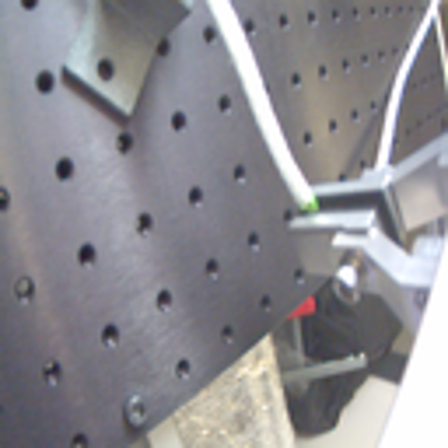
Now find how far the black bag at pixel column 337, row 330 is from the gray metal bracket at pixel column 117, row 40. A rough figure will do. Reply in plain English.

The actual distance between the gray metal bracket at pixel column 117, row 40 and the black bag at pixel column 337, row 330 is close to 39 inches.

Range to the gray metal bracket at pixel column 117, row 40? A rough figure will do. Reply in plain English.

The picture puts the gray metal bracket at pixel column 117, row 40 at a depth of 5 inches.

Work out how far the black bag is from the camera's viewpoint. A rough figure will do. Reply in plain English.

From the viewpoint of this photo, the black bag is 39 inches away.

